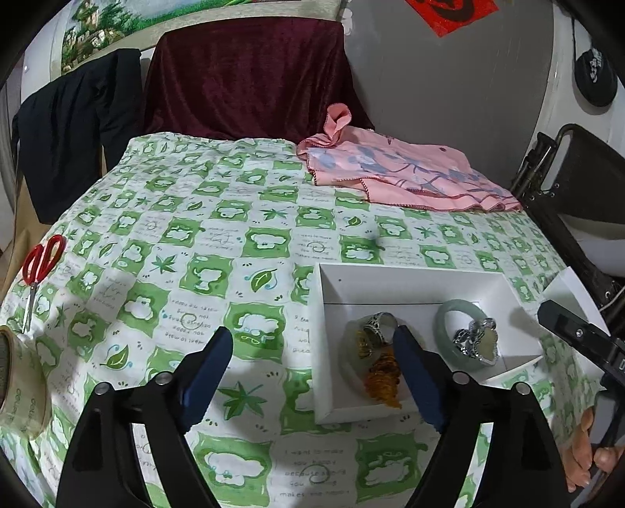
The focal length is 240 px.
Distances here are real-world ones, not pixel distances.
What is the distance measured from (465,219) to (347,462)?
37.3 cm

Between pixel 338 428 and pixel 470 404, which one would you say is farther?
pixel 338 428

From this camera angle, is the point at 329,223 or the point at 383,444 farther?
the point at 329,223

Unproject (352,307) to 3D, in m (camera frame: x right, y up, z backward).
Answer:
(0.031, -0.033, -0.187)

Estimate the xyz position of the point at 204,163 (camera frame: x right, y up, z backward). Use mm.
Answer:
(-178, 168, -338)

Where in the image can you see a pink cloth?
[399, 176]

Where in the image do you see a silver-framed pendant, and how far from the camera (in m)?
[483,344], 0.153 m

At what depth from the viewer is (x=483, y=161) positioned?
63.3 centimetres

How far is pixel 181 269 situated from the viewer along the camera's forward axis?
18.8 cm

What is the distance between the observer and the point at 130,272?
6.95 inches

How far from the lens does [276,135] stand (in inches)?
17.18

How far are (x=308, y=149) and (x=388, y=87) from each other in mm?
400

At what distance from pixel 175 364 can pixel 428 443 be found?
0.583ft

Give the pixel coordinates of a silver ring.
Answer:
[381,324]

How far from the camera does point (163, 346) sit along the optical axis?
5.44 inches

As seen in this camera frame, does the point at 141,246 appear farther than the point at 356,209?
No

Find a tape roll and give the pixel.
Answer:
[20,383]

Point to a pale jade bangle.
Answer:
(449, 313)

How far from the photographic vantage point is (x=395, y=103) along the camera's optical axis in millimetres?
555

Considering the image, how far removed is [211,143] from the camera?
40.7cm

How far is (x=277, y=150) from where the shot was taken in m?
0.391

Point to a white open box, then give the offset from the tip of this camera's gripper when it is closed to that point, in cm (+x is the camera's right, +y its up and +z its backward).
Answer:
(391, 281), offset (5.8, 2.3, -4.2)

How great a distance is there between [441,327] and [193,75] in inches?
23.47
